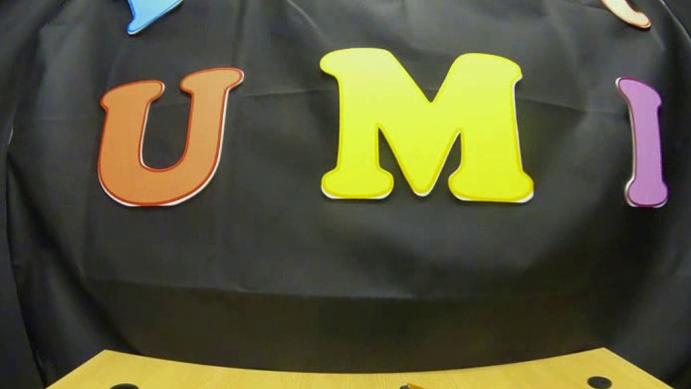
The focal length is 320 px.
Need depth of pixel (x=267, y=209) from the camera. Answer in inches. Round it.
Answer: Close to 19 in.
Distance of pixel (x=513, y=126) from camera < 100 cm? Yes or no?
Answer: Yes
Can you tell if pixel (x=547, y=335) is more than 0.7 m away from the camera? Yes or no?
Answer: No
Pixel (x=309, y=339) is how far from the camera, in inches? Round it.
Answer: It's roughly 19 in from the lens.
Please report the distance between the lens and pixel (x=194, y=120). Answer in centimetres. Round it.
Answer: Somewhere near 52 cm.
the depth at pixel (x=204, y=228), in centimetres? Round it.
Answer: The camera is 49 cm from pixel (x=204, y=228).
